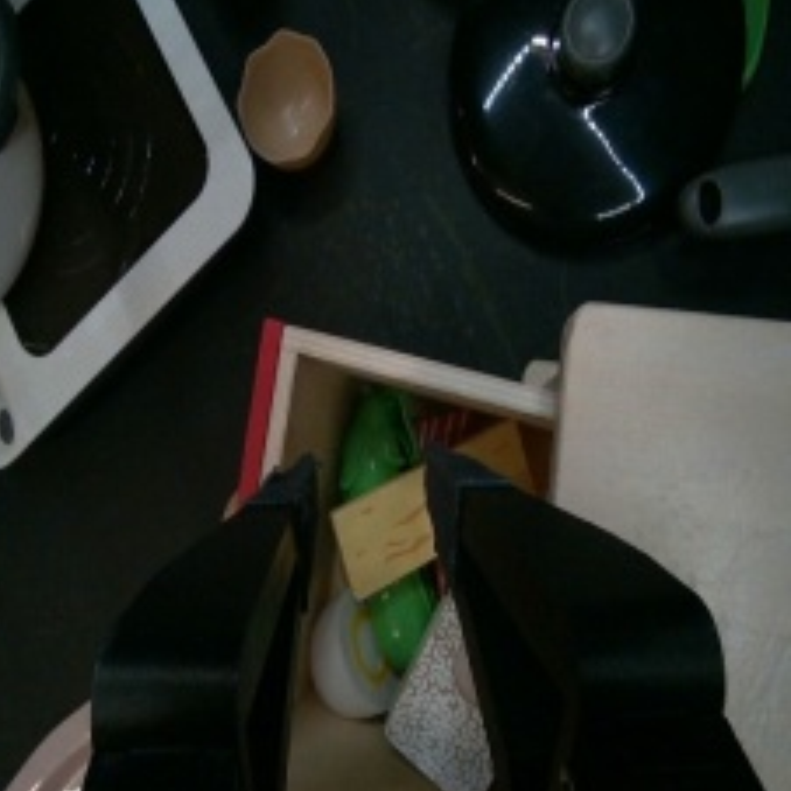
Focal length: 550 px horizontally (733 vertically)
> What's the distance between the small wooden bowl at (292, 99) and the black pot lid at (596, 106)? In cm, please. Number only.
13.2
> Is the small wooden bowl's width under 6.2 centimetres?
Yes.
